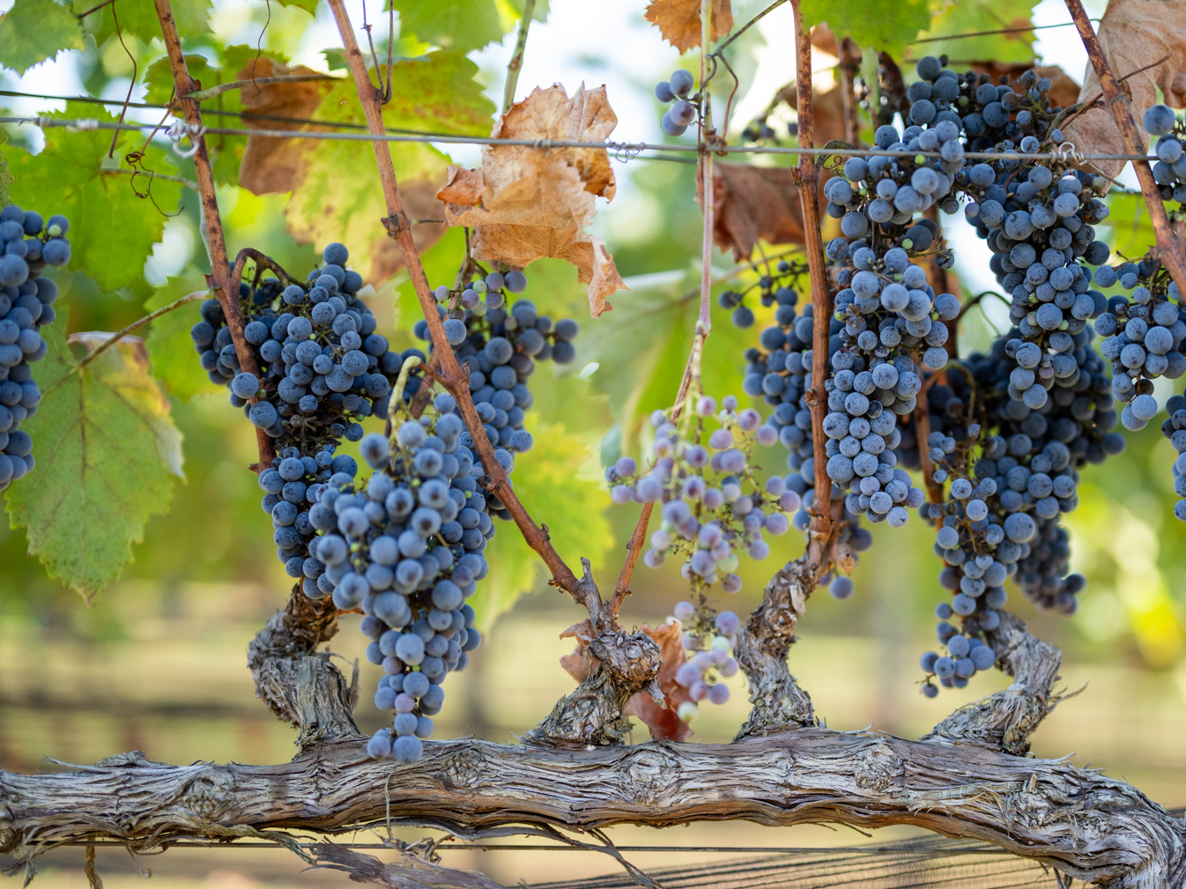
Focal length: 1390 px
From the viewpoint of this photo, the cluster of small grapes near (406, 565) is 0.611 m away.
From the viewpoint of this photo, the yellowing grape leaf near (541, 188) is 0.695 m away.
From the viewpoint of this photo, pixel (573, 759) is 0.712 m away.
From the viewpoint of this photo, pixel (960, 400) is 0.812 m away.
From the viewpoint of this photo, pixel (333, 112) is 0.881 m away.
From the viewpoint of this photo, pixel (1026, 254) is 0.714 m away.
